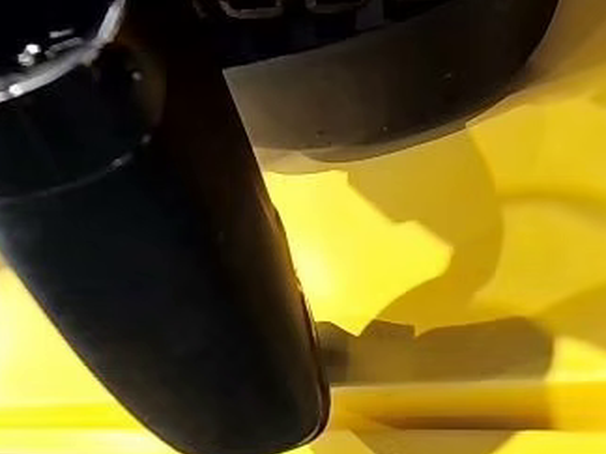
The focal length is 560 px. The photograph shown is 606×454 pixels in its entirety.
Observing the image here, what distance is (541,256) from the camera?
0.412 feet

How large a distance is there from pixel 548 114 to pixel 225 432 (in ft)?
0.394

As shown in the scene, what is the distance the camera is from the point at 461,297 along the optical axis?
0.127 metres

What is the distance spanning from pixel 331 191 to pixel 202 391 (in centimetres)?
10.2

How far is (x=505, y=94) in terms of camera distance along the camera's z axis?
0.526 feet

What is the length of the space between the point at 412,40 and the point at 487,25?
22mm

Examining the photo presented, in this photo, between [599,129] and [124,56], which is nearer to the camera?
[124,56]

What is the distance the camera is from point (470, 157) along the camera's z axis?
0.506 ft

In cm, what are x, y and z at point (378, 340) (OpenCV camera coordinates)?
(1.7, 2.5, 12.9)

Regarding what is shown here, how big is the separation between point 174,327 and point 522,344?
0.244ft

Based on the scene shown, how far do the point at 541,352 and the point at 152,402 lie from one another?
7.4cm

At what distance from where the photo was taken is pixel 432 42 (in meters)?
0.134

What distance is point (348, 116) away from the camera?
0.143 meters

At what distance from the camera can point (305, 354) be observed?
8.4 cm

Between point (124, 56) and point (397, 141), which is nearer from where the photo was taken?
point (124, 56)

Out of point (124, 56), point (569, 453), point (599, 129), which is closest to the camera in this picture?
point (124, 56)

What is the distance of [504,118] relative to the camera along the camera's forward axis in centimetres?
15.8

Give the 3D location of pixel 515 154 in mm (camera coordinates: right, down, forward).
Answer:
(56, -20, 149)

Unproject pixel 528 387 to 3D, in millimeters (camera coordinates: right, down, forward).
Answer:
(42, 29, 109)

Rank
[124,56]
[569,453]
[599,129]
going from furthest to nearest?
[599,129]
[569,453]
[124,56]

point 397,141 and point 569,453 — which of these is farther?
point 397,141

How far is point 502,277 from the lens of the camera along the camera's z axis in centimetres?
12.6

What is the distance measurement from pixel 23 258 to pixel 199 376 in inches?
1.07
